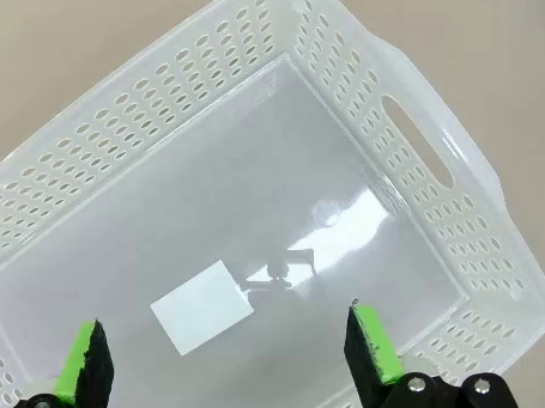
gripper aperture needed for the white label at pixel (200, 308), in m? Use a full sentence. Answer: To fit around the white label at pixel (200, 308), the fingers should spread 0.035 meters.
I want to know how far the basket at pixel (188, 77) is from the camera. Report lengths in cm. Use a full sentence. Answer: The z-distance from the camera to the basket at pixel (188, 77) is 22.1 centimeters.
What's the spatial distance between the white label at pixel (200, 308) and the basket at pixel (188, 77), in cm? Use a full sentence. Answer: The estimated distance from the basket at pixel (188, 77) to the white label at pixel (200, 308) is 12.9 centimeters.
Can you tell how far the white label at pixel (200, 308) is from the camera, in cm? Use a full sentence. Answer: From where the picture was taken, the white label at pixel (200, 308) is about 24.3 centimeters away.
